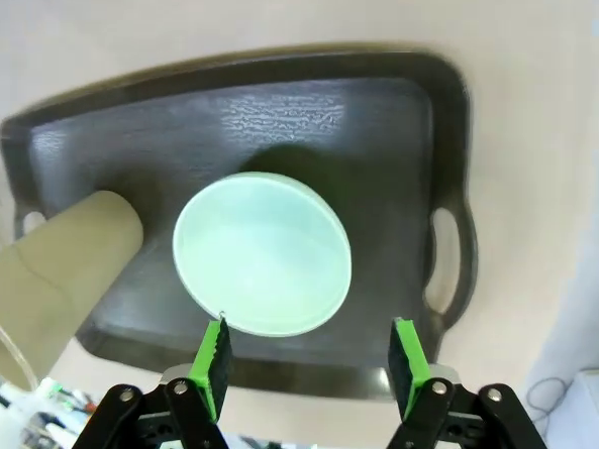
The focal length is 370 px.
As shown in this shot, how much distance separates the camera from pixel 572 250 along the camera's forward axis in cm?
23.4

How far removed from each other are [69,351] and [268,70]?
1.559 ft

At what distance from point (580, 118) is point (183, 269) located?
289 mm

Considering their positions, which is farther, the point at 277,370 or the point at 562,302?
the point at 277,370

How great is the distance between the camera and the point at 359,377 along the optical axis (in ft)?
1.04

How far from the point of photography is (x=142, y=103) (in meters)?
0.24

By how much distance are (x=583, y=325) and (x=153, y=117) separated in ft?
6.01

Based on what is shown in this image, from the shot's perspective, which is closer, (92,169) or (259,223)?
(259,223)

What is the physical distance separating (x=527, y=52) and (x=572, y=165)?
0.282 ft

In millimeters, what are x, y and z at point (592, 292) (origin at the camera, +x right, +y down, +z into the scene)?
(1258, 279, 1198)

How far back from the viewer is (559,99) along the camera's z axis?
0.19 metres

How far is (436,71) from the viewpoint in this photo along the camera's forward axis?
0.611 feet

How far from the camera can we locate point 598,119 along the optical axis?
0.19 m

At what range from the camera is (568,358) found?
138.5 cm

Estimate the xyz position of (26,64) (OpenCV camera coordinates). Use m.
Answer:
(-0.247, -0.148, 0.243)

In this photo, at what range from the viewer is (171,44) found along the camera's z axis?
221mm

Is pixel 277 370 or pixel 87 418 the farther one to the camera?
pixel 87 418

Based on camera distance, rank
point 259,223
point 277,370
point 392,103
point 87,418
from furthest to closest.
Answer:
point 87,418
point 277,370
point 259,223
point 392,103

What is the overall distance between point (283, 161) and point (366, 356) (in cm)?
19.0

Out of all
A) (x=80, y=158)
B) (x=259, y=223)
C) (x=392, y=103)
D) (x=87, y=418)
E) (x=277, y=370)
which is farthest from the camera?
(x=87, y=418)

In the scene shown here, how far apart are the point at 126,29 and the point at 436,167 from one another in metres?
0.24

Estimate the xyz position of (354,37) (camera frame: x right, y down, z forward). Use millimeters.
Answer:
(32, -113, 201)

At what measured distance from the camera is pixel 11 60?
24.3cm
